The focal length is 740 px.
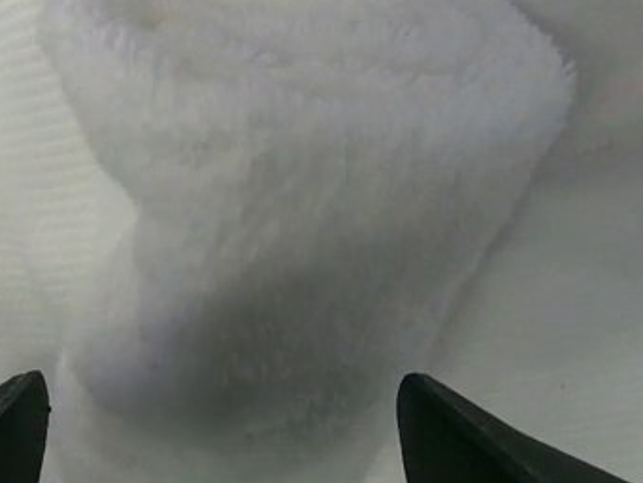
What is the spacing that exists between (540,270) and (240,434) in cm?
8.9

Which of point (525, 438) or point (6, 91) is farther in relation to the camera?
point (6, 91)

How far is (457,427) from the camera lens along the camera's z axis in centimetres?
11.4

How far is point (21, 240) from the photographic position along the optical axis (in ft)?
0.87

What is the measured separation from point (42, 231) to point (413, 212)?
0.16m

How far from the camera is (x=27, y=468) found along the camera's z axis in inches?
4.92

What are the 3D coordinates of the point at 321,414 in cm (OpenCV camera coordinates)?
(0.0, 4.0, 17.1)

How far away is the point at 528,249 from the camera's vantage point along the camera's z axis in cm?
19.9

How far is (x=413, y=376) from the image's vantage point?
0.470 feet

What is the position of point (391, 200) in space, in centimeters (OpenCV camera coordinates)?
(1.3, -0.8, 15.2)

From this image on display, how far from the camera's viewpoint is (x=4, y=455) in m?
0.11

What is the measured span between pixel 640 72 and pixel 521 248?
4.9 centimetres

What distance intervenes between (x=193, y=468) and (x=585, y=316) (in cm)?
10.8

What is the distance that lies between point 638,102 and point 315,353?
9.1 centimetres

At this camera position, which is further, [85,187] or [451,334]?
[85,187]

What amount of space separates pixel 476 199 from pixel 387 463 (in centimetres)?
11.5

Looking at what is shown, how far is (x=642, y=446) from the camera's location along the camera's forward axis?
0.21m

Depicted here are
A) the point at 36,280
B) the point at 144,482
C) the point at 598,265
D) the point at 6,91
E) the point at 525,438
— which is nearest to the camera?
the point at 525,438

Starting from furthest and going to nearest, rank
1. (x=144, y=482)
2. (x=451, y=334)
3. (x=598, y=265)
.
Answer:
(x=451, y=334)
(x=598, y=265)
(x=144, y=482)

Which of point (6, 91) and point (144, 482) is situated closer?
point (144, 482)

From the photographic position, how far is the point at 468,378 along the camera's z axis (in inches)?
8.68

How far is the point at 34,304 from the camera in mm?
277

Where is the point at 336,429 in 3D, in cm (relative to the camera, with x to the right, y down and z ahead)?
(0.3, 4.5, 17.6)
